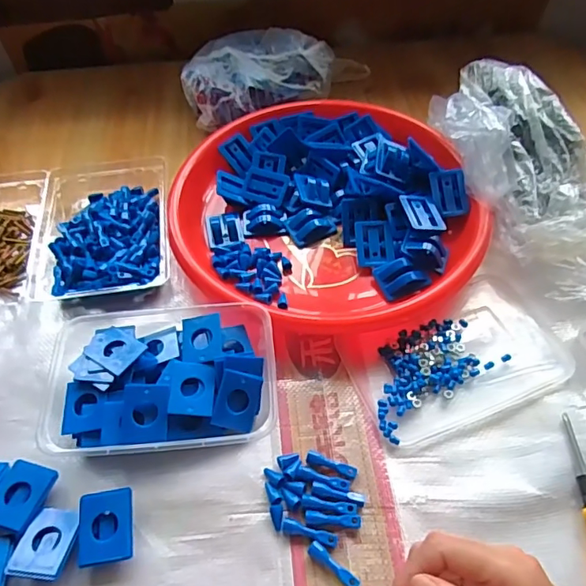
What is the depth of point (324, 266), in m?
0.470
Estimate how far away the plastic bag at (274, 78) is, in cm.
61.1
